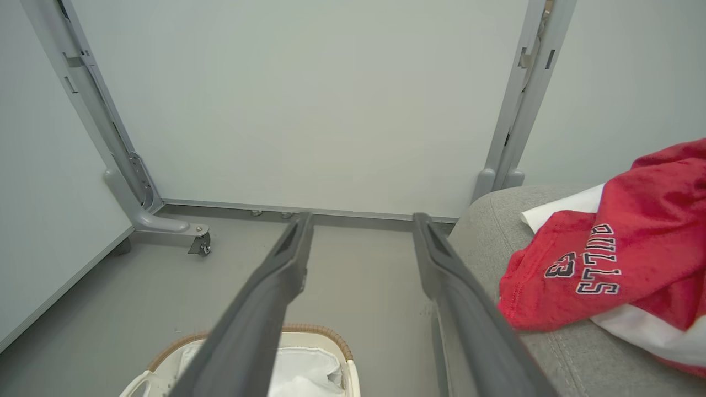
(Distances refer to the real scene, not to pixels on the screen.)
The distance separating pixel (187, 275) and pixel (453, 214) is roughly 28.5 inches.
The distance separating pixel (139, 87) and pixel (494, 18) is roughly 32.5 inches.
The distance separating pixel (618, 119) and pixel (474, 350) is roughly 31.1 inches.
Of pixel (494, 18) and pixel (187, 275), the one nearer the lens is pixel (494, 18).
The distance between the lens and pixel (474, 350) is 2.5 inches.
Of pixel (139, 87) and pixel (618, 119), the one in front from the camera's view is pixel (618, 119).
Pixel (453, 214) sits 29.7 inches from the camera.
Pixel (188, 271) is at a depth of 27.8 inches.
